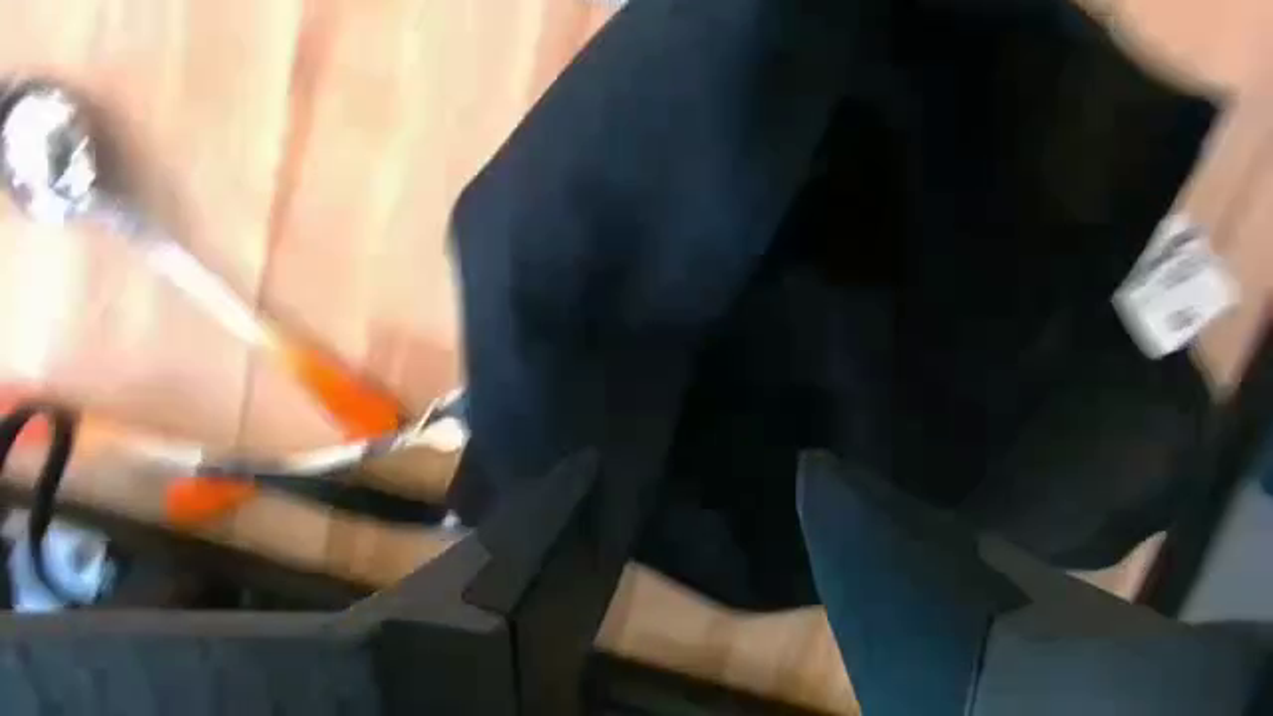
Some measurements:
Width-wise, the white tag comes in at 4 cm.
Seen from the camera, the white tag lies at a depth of 22 cm.
